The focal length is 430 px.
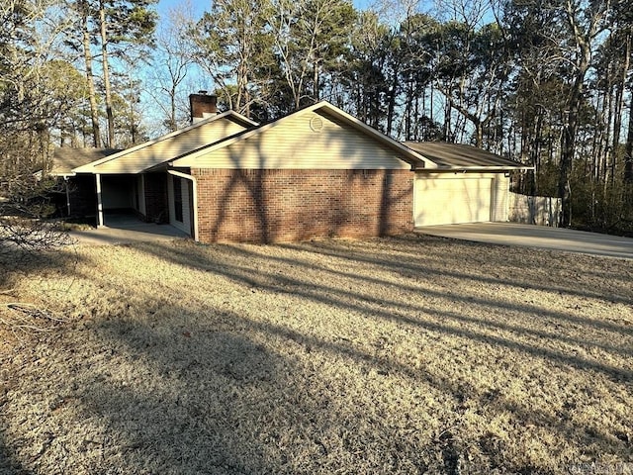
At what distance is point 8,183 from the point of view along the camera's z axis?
500 centimetres

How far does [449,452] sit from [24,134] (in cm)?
570

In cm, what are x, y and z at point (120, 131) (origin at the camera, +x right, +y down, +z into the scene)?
(-1696, -918, 3747)

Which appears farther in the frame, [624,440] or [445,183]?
[445,183]

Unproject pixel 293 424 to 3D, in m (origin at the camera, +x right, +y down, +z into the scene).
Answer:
(-0.18, 1.41, 3.27)

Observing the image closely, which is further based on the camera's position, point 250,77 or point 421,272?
point 250,77

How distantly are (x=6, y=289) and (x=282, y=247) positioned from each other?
6666 mm

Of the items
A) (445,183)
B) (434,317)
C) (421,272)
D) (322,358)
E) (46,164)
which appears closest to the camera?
(322,358)

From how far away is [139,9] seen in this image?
25312 mm

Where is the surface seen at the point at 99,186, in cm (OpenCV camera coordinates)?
(-784, -184, 1566)

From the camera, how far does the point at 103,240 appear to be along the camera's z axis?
1228cm

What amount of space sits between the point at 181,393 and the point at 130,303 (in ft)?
10.3

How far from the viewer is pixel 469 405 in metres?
3.53

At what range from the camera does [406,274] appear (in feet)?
28.2

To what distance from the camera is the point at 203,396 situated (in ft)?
12.1

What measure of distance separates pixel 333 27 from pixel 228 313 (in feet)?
86.9

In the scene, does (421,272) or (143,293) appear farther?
(421,272)

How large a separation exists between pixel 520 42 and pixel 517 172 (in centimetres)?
764

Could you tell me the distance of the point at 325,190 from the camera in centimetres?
1327

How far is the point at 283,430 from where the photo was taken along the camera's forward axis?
10.4 ft

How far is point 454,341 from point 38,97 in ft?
18.7

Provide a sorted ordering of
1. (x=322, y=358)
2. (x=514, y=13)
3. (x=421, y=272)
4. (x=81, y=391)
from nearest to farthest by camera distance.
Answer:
(x=81, y=391) → (x=322, y=358) → (x=421, y=272) → (x=514, y=13)

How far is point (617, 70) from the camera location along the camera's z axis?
22.5 m
